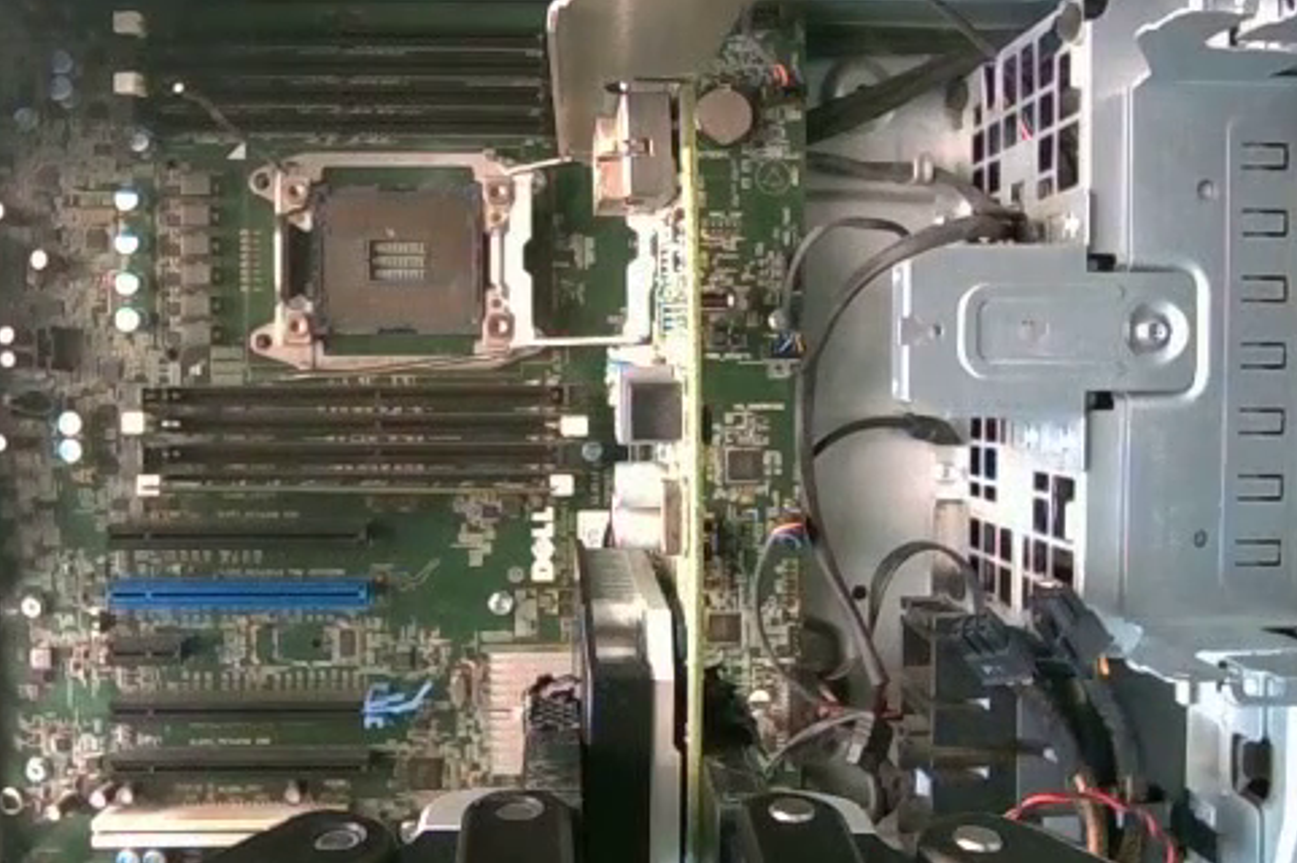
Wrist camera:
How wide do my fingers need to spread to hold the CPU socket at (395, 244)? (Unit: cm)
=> 8.5 cm.
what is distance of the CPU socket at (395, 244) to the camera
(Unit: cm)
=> 37.1 cm.
